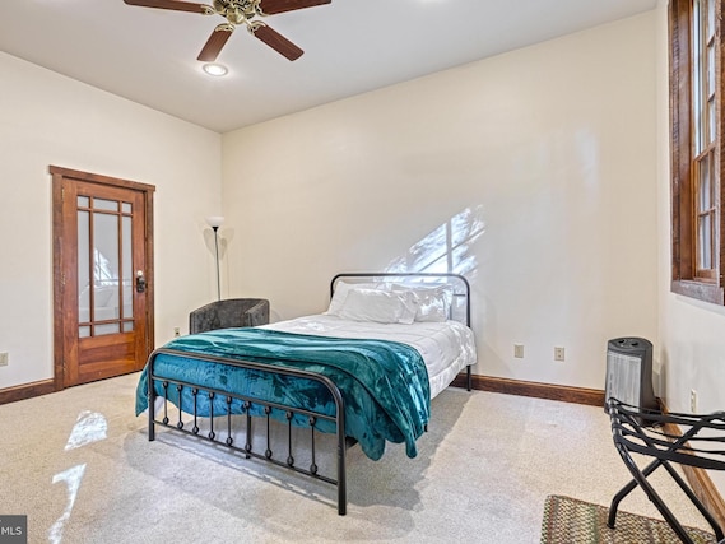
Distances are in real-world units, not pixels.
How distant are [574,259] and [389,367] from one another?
212 centimetres

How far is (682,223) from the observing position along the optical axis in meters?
2.51

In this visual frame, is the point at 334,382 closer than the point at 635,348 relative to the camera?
Yes

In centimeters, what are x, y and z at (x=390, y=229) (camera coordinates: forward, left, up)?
(410, -28, 43)

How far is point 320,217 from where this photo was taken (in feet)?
14.9

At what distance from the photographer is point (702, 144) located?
2305 mm

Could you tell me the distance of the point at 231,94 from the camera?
4.21 m

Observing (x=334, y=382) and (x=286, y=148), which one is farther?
(x=286, y=148)

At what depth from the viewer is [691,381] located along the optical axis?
218 cm

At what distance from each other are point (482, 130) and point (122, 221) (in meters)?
3.77

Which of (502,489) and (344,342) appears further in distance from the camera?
(344,342)

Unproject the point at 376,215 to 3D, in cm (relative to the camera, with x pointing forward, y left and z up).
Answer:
(418, -14, 58)

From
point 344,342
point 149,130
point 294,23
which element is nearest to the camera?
point 344,342

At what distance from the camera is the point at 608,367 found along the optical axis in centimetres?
298

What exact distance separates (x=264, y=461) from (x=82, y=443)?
4.03 feet

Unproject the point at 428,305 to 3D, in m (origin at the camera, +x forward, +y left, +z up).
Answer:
(3.55, -0.57, -0.29)

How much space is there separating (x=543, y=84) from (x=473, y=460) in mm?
3005

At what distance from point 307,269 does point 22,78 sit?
10.2ft

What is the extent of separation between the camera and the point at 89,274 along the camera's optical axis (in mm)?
3924

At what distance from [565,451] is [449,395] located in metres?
1.17

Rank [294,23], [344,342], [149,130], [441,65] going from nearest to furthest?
1. [344,342]
2. [294,23]
3. [441,65]
4. [149,130]

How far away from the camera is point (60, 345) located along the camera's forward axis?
3.64 metres

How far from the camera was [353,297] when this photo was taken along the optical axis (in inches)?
150
